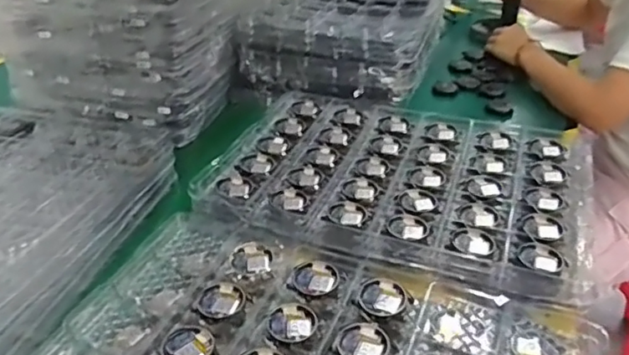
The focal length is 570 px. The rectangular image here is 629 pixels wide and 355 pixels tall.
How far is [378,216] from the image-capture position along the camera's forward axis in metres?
0.645

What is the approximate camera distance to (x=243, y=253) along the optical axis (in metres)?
0.585

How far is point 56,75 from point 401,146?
52.0cm

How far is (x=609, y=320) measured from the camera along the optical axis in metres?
1.551

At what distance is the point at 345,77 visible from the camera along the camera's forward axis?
3.068ft

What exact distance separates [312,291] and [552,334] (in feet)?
0.727

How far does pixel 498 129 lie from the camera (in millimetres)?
800

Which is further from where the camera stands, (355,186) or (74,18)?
(74,18)

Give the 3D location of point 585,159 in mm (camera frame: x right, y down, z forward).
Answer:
(352, -23, 742)

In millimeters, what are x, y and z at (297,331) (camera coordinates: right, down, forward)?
(-15, 135, 504)

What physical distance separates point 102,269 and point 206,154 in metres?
0.361

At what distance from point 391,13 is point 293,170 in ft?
1.385

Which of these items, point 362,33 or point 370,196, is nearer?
point 370,196

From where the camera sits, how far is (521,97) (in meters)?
1.019

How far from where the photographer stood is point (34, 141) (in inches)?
28.04

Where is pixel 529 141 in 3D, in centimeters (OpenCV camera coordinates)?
(29.0, -4.9, 76.9)

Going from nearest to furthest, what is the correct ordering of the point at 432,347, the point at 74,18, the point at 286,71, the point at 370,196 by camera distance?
the point at 432,347
the point at 370,196
the point at 74,18
the point at 286,71

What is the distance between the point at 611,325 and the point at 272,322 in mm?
1384

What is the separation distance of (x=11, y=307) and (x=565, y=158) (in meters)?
0.656

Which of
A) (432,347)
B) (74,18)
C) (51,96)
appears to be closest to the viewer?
(432,347)

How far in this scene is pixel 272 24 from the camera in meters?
0.972

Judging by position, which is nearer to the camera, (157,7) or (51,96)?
(157,7)

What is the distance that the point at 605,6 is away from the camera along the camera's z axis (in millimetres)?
1192
